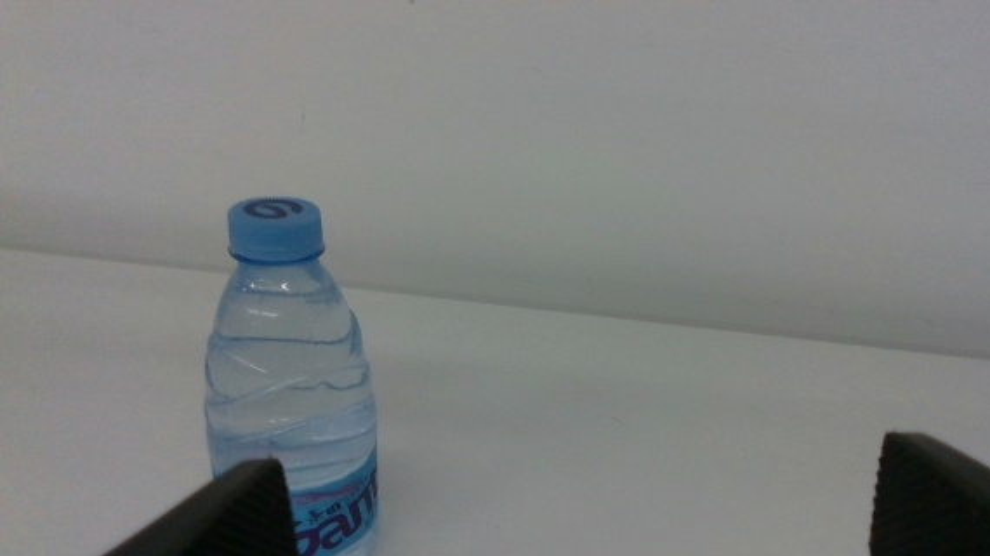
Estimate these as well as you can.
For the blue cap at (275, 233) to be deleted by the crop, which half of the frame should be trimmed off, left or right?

Left.

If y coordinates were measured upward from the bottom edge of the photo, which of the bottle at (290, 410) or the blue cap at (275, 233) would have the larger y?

The blue cap.

